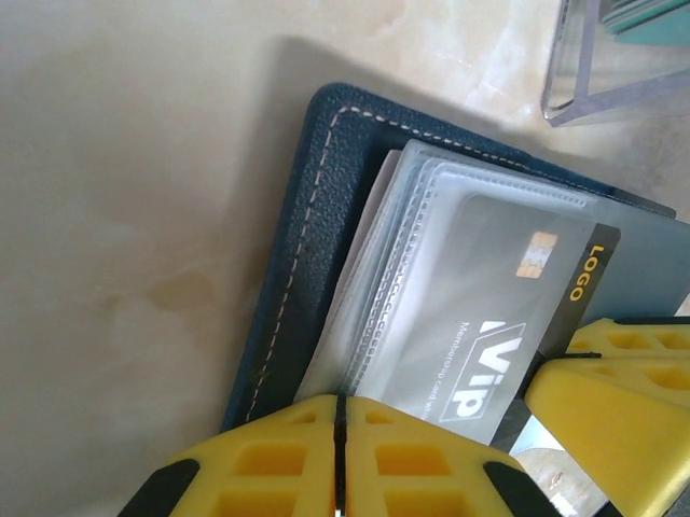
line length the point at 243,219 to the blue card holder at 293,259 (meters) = 0.011
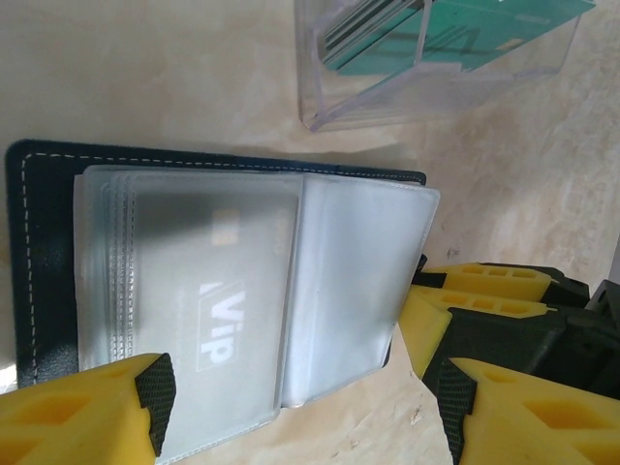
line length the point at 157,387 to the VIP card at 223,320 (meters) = 0.038
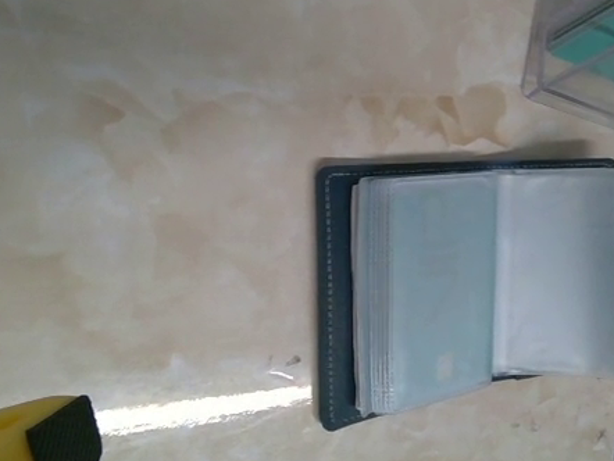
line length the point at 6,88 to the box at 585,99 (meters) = 0.246
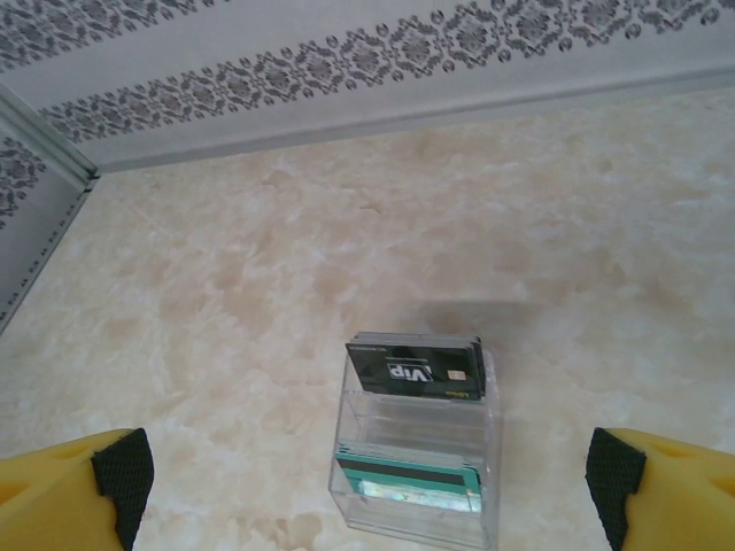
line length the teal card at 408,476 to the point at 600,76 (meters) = 0.434
